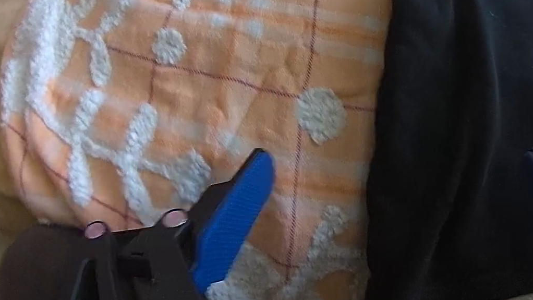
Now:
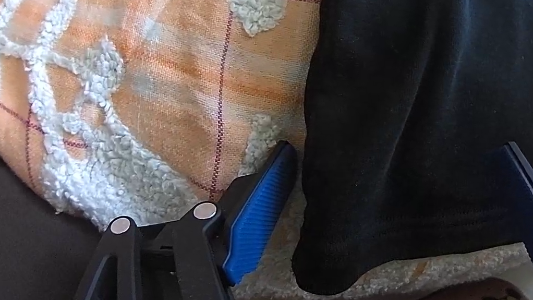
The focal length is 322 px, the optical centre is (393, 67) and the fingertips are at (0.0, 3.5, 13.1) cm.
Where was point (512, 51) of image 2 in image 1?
out of view
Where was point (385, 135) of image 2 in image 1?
[432, 222]
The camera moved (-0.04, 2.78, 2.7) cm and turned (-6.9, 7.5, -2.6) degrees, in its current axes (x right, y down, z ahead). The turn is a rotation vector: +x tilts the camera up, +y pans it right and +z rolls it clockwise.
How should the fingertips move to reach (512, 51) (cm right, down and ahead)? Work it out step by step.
Same point in image 1: out of view, so can't triangulate
Depth by eye ≈ 14.4 cm
Right of the camera ≈ 5.6 cm
Down from the camera ≈ -0.8 cm
From the fingertips = (right, down, depth) − fingertips = (5.6, -0.8, 14.4) − (0.0, 3.5, 13.1) = (5.6, -4.3, 1.3) cm
Is that point where the fingertips would close? no
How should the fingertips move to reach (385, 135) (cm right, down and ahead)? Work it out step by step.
Same point in image 1: (432, 222)
Lens distortion: too large to triangulate
Depth by eye ≈ 10.5 cm
Right of the camera = (x − centre x) × depth ÷ focal length = (385 − 393) × 10.5 ÷ 322 = -0.3 cm
Down from the camera = (y − centre y) × depth ÷ focal length = (135 − 67) × 10.5 ÷ 322 = 2.2 cm
From the fingertips = (right, down, depth) − fingertips = (-0.3, 2.2, 10.5) − (0.0, 3.5, 13.1) = (-0.3, -1.3, -2.6) cm
Is that point where the fingertips would close? no
